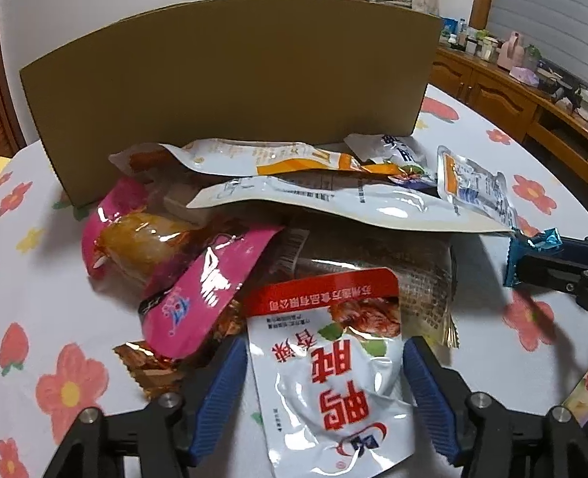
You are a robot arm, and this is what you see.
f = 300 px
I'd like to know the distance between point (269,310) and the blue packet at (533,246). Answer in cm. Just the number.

15.6

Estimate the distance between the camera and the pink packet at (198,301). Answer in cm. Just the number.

10.8

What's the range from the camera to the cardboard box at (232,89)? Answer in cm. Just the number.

17.4

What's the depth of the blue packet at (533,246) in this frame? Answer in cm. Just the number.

13.4

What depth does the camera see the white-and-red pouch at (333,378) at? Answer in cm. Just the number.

9.9

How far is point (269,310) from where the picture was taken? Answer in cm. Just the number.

12.0

